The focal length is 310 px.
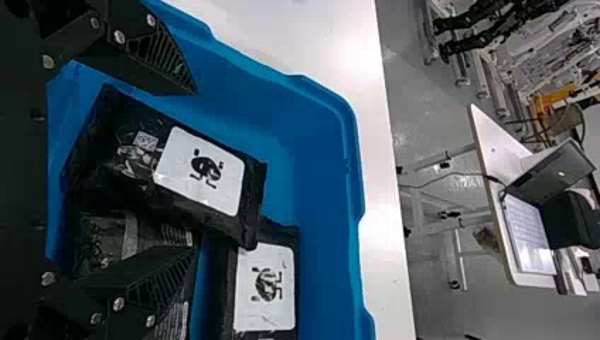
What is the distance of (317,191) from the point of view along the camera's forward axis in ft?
1.027

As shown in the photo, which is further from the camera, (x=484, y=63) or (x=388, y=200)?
(x=484, y=63)

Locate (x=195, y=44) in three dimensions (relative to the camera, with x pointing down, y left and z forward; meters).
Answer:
(-0.091, 0.080, 0.224)

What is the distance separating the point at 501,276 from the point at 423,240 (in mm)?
1160

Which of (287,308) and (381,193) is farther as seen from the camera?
(381,193)

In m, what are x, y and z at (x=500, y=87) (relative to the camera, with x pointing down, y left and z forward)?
(-1.065, -2.556, 3.986)

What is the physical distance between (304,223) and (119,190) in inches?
6.92

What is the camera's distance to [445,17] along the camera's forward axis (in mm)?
3226

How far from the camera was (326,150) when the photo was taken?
31.8 centimetres

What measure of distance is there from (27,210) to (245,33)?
325 millimetres

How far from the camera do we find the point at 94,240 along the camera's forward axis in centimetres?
17.6

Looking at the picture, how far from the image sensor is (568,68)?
399.2 cm

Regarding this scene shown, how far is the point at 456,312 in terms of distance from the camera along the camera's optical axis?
1926mm

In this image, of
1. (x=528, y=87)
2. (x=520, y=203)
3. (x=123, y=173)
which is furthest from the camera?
(x=528, y=87)

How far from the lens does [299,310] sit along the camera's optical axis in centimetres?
28.4

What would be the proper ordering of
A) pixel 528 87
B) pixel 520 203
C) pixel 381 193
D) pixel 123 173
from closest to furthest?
pixel 123 173
pixel 381 193
pixel 520 203
pixel 528 87

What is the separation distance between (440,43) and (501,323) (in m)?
2.634

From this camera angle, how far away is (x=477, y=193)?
9.223ft

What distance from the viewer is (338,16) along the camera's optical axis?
50.8 centimetres

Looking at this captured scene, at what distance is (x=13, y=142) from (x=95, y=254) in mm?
119

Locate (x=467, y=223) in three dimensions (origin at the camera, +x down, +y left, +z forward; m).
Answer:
(0.190, -0.567, 1.063)

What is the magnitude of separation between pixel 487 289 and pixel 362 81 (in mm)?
2449

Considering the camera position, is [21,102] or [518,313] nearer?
[21,102]
